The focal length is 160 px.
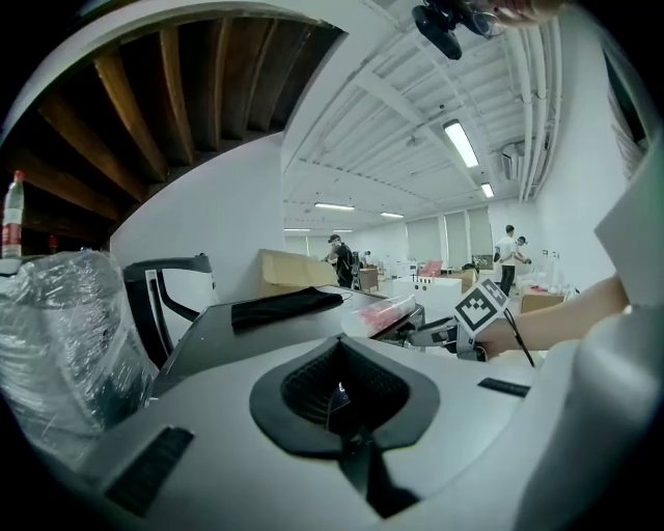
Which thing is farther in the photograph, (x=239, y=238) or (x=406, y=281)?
(x=406, y=281)

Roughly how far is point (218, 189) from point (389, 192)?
3.646m

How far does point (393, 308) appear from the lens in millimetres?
306

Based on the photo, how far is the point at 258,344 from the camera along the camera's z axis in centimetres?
27.5

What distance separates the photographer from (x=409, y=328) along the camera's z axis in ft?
1.026

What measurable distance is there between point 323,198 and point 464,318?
4.104 m

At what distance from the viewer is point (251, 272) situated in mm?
1438

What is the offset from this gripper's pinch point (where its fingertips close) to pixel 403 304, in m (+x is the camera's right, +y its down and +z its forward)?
(0.149, 0.041, 0.219)

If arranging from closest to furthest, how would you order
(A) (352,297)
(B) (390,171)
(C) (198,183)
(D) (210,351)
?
(D) (210,351) → (A) (352,297) → (C) (198,183) → (B) (390,171)

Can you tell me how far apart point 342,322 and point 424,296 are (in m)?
3.427

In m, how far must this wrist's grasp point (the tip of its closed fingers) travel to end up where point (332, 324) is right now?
0.266

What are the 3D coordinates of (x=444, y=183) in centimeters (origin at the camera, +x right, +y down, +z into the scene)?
(257.6, -184.5, 294.8)

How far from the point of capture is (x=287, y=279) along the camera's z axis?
985 millimetres

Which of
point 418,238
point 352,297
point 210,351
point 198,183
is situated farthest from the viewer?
point 418,238

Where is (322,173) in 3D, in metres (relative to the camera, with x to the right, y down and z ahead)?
(-0.194, -1.567, 2.536)

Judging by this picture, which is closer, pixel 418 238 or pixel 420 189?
pixel 420 189

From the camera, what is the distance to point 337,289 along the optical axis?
70.7 cm

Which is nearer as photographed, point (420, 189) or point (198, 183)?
point (198, 183)

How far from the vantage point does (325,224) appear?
544.8cm

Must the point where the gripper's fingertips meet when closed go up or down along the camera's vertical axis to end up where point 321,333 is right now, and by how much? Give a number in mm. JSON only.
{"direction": "down", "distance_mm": 98}

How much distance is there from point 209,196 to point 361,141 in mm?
2018

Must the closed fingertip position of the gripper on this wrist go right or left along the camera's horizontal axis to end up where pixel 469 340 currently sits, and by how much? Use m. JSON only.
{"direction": "right", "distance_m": 0.221}

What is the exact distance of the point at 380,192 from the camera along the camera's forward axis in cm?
361.9

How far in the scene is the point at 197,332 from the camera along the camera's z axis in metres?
0.312

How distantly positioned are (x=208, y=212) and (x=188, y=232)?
25.2 centimetres

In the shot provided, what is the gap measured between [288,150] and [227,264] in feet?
4.959

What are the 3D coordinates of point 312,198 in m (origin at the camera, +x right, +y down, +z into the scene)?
(-0.526, -1.655, 3.856)
